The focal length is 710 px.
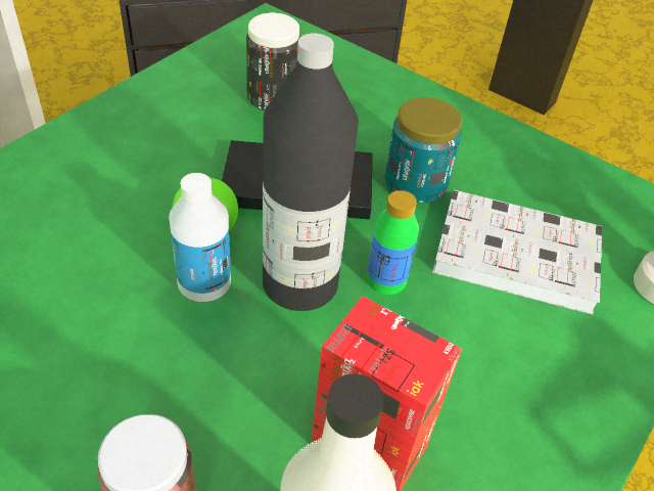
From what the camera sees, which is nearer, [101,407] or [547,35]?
[101,407]

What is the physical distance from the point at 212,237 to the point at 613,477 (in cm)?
45.8

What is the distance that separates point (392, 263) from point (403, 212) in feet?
0.231

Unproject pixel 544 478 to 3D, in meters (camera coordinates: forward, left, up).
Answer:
(0.683, -0.207, -0.222)

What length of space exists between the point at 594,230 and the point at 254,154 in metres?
0.442

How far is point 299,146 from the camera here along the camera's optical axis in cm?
63.0

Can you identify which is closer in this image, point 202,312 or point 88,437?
point 88,437

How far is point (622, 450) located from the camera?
0.709 metres

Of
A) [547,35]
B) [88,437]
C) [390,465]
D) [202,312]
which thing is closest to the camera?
[390,465]

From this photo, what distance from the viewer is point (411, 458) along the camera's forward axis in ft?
2.024

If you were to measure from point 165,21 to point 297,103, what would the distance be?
1.297 meters

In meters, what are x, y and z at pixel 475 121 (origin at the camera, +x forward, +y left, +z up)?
(1.064, -0.221, 0.185)

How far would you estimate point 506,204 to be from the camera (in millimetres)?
910

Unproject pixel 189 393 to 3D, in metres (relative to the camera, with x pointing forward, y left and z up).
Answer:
(0.719, 0.138, -0.148)

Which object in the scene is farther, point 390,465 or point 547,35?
point 547,35

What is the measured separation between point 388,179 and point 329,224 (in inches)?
9.63

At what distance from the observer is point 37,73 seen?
2547mm

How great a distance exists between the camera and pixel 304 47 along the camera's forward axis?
59.6 cm

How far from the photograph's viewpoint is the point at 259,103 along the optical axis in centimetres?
103.3

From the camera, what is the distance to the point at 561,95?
267.9 centimetres

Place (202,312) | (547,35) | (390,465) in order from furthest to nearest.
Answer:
(547,35), (202,312), (390,465)

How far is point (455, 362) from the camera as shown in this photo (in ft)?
1.896

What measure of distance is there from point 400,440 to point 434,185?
403 millimetres
